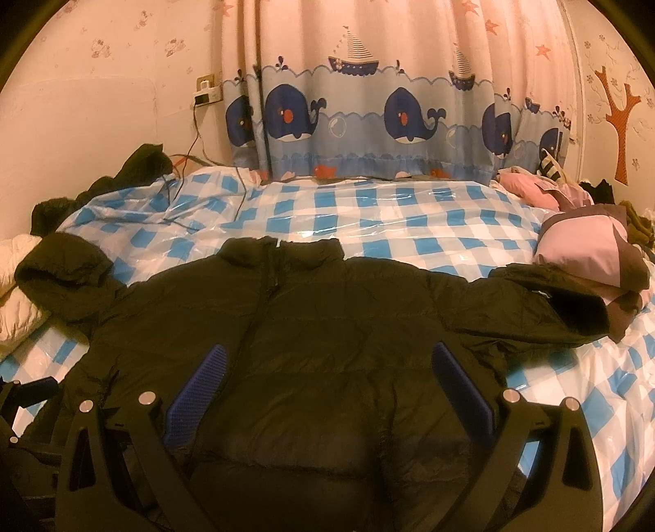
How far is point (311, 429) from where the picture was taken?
175 mm
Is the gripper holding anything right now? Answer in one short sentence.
No, its jaws are open with nothing gripped between them.
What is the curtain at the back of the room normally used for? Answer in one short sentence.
It is normally used to cover a window, blocking light and giving privacy.
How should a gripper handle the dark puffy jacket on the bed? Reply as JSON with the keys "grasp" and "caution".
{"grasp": "Pinch a fold of the fabric, such as at the collar or a sleeve, and lift slowly", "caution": "Avoid snagging or tearing the thin outer fabric"}
